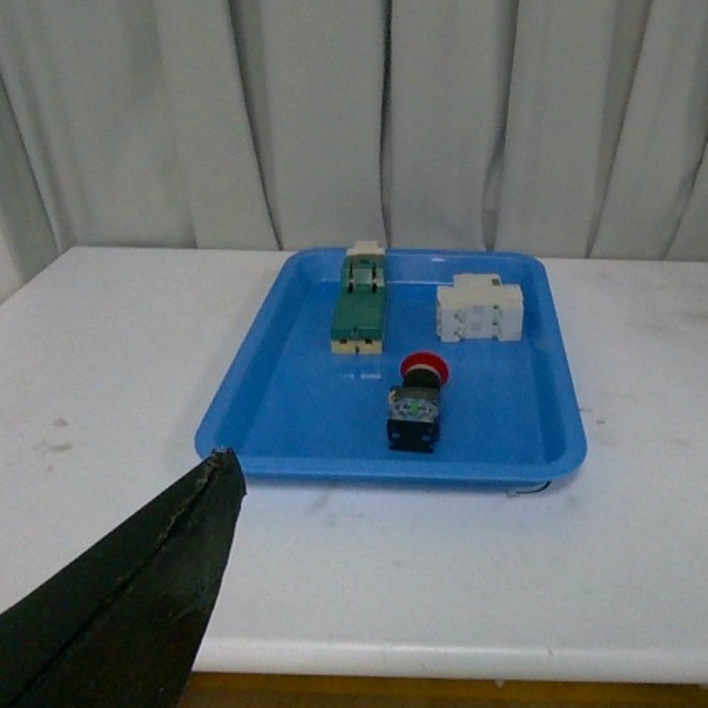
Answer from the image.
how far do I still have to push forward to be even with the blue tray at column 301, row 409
roughly 33.1cm
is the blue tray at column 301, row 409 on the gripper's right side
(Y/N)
N
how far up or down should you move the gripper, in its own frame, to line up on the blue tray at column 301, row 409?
down 24.7cm
